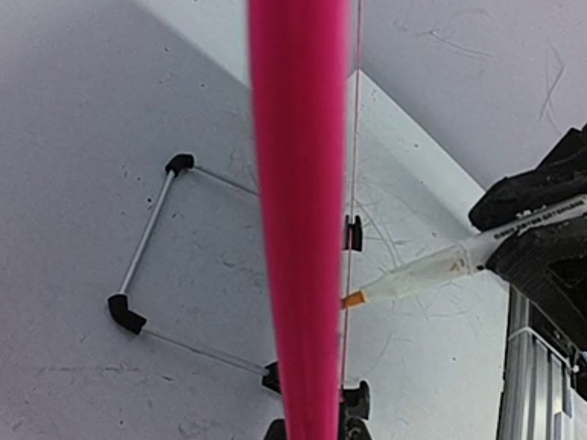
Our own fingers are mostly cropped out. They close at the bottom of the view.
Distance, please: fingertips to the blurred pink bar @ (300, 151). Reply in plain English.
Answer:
The gap between the jaw tips and the blurred pink bar @ (300, 151) is about 8 cm.
